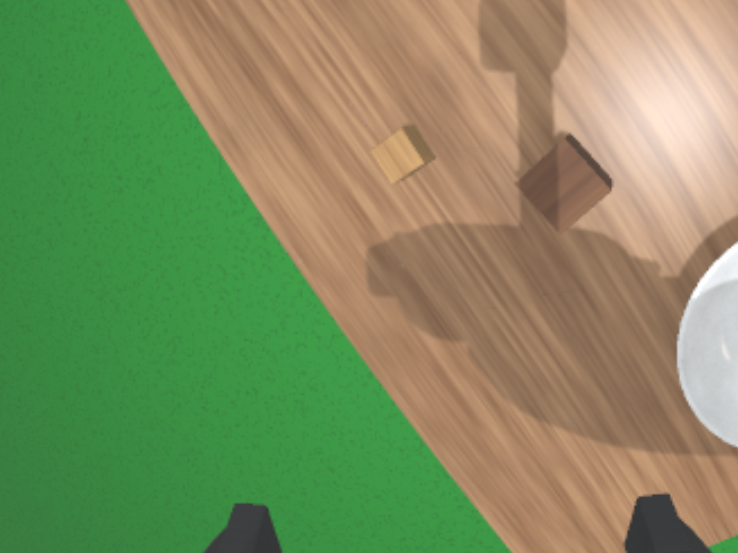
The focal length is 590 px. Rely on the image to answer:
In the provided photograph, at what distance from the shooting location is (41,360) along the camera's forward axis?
2.003m

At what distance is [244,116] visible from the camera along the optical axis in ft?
1.331

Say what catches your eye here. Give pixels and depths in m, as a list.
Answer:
- block (402,154): 0.341 m
- cube (565,183): 0.296 m

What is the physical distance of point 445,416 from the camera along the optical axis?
0.416 metres

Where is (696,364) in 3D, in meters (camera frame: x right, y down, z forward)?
(0.190, 0.052, 0.305)

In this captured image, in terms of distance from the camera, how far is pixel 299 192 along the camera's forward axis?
1.335 feet

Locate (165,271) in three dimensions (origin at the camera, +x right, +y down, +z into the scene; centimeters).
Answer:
(-56.1, -1.2, 156.4)

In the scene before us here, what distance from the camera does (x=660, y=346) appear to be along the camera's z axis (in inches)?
13.24

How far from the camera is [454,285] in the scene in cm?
38.1

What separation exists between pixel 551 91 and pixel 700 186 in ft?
0.339

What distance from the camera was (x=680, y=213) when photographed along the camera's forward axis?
1.009 ft

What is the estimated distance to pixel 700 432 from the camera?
0.341m
